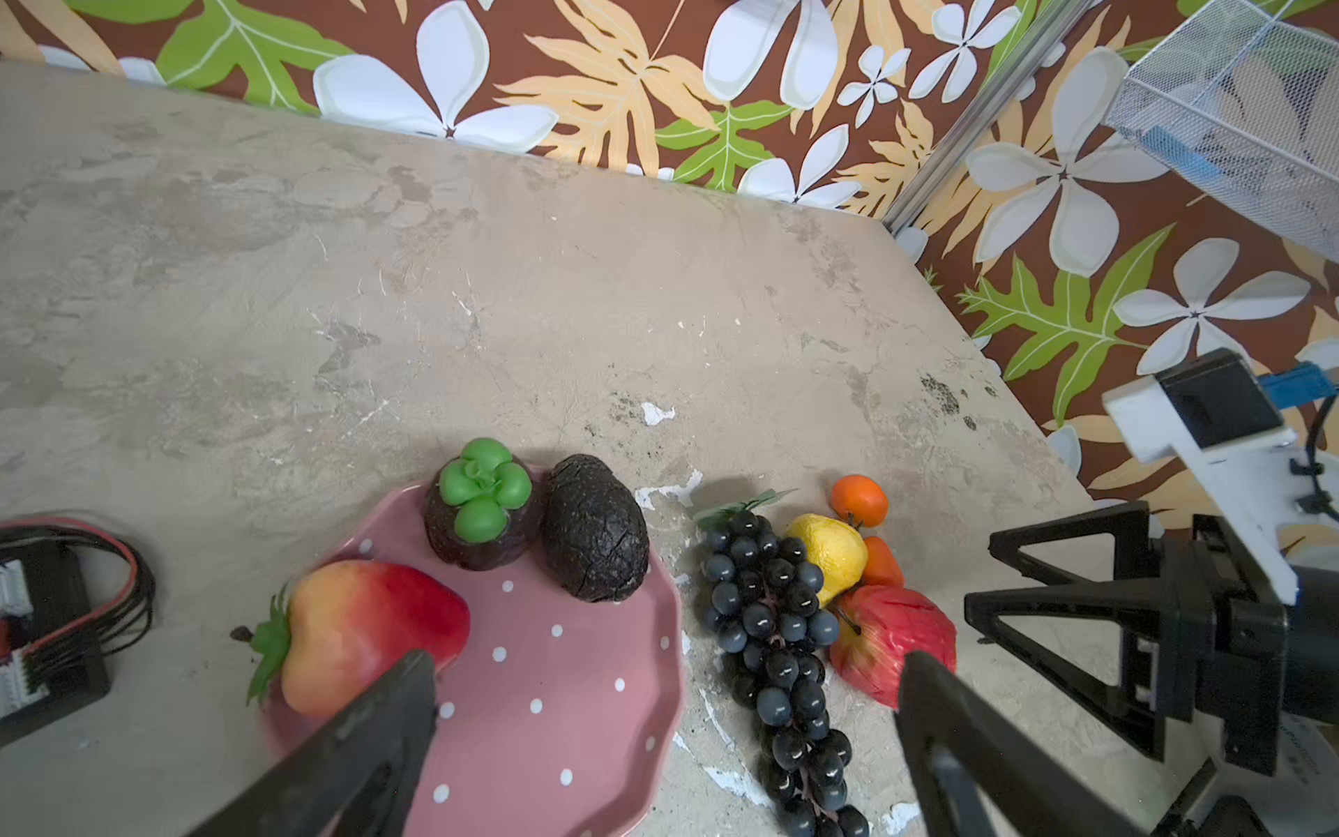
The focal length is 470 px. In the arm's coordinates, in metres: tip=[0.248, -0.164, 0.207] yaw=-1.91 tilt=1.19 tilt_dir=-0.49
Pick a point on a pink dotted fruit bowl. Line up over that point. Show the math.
Pink dotted fruit bowl: pixel (550, 695)
Where the gripper would land: (528, 767)
Offset right in the picture ≈ 0.006 m
Offset up in the picture ≈ 0.029 m
Picture right, in the arm's axes = (cos(yaw), sin(yaw)) = (cos(-1.91), sin(-1.91)) = (-0.333, -0.943)
Picture up, in the arm's axes = (-sin(yaw), cos(yaw)) = (0.943, -0.333)
Move = offset right × picture right + offset up × picture up = 0.006 × (-0.333, -0.943) + 0.029 × (0.943, -0.333) = (0.025, -0.015) m
Target = tip + move = (0.248, -0.164) + (0.025, -0.015) = (0.273, -0.179) m
Distance to move = √(0.025² + (-0.015)²) = 0.029 m
Already lined up (within 0.02 m)? 0.029 ≥ 0.02, so no
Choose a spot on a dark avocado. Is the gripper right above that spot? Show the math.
Dark avocado: pixel (595, 537)
Where the gripper would land: (528, 767)
Offset right in the picture ≈ 0.009 m
Offset up in the picture ≈ 0.087 m
Picture right, in the arm's axes = (cos(yaw), sin(yaw)) = (cos(-1.91), sin(-1.91)) = (-0.333, -0.943)
Picture up, in the arm's axes = (-sin(yaw), cos(yaw)) = (0.943, -0.333)
Move = offset right × picture right + offset up × picture up = 0.009 × (-0.333, -0.943) + 0.087 × (0.943, -0.333) = (0.079, -0.037) m
Target = tip + move = (0.248, -0.164) + (0.079, -0.037) = (0.327, -0.201) m
Distance to move = √(0.079² + (-0.037)²) = 0.087 m
Lined up (within 0.02 m)? 0.087 ≥ 0.02, so no
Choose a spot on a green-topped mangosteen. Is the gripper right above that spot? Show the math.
Green-topped mangosteen: pixel (482, 516)
Where the gripper would land: (528, 767)
Offset right in the picture ≈ -0.047 m
Offset up in the picture ≈ 0.085 m
Picture right, in the arm's axes = (cos(yaw), sin(yaw)) = (cos(-1.91), sin(-1.91)) = (-0.333, -0.943)
Picture up, in the arm's axes = (-sin(yaw), cos(yaw)) = (0.943, -0.333)
Move = offset right × picture right + offset up × picture up = -0.047 × (-0.333, -0.943) + 0.085 × (0.943, -0.333) = (0.096, 0.016) m
Target = tip + move = (0.248, -0.164) + (0.096, 0.016) = (0.344, -0.148) m
Distance to move = √(0.096² + 0.016²) = 0.097 m
Lined up (within 0.02 m)? 0.097 ≥ 0.02, so no
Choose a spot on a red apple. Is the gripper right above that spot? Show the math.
Red apple: pixel (371, 629)
Where the gripper would land: (528, 767)
Offset right in the picture ≈ -0.077 m
Offset up in the picture ≈ 0.036 m
Picture right, in the arm's axes = (cos(yaw), sin(yaw)) = (cos(-1.91), sin(-1.91)) = (-0.333, -0.943)
Picture up, in the arm's axes = (-sin(yaw), cos(yaw)) = (0.943, -0.333)
Move = offset right × picture right + offset up × picture up = -0.077 × (-0.333, -0.943) + 0.036 × (0.943, -0.333) = (0.060, 0.061) m
Target = tip + move = (0.248, -0.164) + (0.060, 0.061) = (0.308, -0.103) m
Distance to move = √(0.060² + 0.061²) = 0.086 m
Lined up (within 0.02 m)? 0.086 ≥ 0.02, so no
